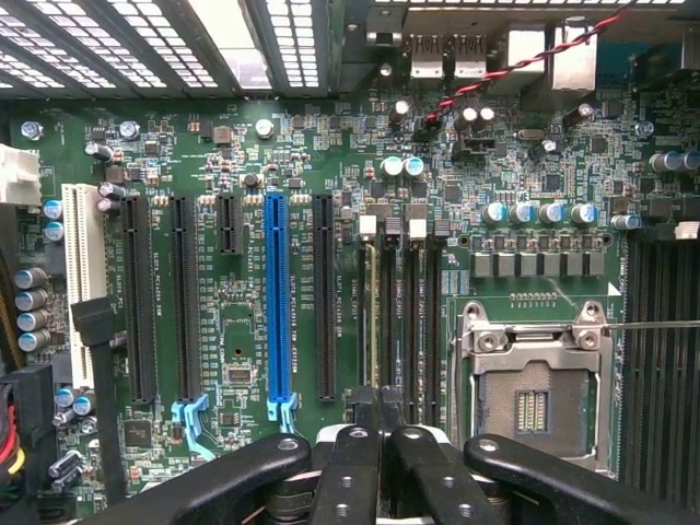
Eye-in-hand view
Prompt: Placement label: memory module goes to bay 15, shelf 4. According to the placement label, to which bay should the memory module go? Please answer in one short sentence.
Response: The memory module should go to bay 15.

Prompt: Distance, the open processor socket at (534, 399) to the spot at pixel (412, 415)?
Response: 58 mm

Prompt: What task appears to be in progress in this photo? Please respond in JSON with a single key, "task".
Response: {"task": "working at the memory slots of a computer motherboard, possibly inserting or removing a module"}

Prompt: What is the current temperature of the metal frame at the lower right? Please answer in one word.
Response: Indeterminable

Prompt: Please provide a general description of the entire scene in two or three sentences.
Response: The photo looks onto a green circuit board inside a computer case, with several long expansion slots on the left, one of them blue, and memory slots toward the middle and right. A metal-framed processor socket is at the lower right, and a red and black twisted wire runs across the upper right. A black gripper extends from the bottom edge toward the slots in the middle.

